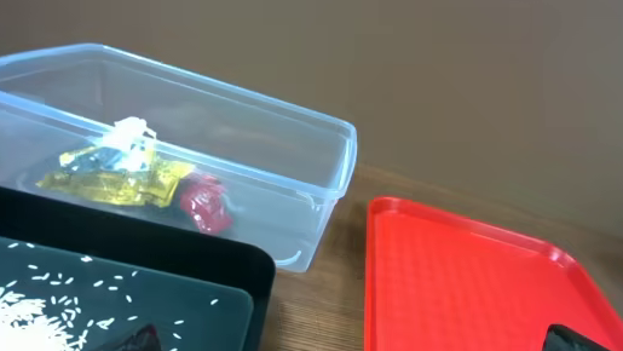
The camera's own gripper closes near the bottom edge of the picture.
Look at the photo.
how far is the red tray at <471, 283> in front of gripper along the direction its pointing
Answer in mm.

282

Could you estimate how far the black tray at <11, 214> is from the camera in mm?

289

Camera view: the black tray at <11, 214> left or right of the gripper?

left

which way to nudge the arm for the red tray at <471, 283>, left or right

right

